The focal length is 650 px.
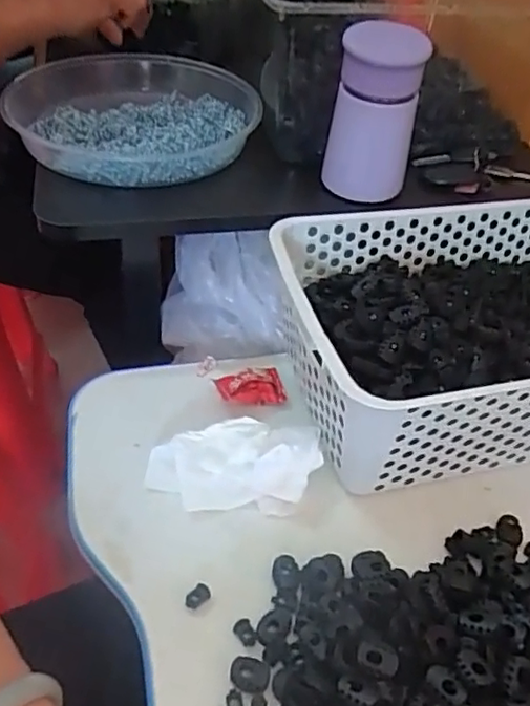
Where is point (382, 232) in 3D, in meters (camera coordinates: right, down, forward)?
(0.100, -0.103, 0.545)

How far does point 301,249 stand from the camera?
53.4cm

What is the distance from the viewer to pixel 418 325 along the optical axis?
457 millimetres

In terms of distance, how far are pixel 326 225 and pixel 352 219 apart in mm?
22

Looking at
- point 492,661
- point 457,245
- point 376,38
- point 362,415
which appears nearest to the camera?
point 492,661

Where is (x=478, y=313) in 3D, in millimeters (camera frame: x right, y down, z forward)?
(178, -33, 535)

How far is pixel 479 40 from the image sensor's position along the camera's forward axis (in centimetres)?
70.8

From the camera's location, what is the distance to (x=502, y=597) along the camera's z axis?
38.4cm

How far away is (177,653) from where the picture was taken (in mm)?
376

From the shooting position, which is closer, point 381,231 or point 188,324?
point 381,231

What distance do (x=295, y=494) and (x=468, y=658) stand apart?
0.145 metres

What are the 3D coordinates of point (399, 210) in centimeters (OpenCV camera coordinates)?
(11.4, -12.1, 54.2)

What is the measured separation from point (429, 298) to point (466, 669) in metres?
0.249

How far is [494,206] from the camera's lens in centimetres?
56.6

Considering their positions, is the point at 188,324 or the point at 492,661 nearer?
the point at 492,661

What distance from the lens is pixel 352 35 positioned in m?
0.524

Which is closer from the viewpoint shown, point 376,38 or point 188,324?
point 376,38

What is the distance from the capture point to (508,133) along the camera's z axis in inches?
26.59

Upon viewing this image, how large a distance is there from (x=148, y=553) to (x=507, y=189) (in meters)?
0.468

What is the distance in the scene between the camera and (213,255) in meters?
0.602

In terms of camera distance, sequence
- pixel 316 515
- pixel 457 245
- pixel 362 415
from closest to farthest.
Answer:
pixel 362 415 → pixel 316 515 → pixel 457 245

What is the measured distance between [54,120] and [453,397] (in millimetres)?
499

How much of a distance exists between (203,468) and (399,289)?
201mm
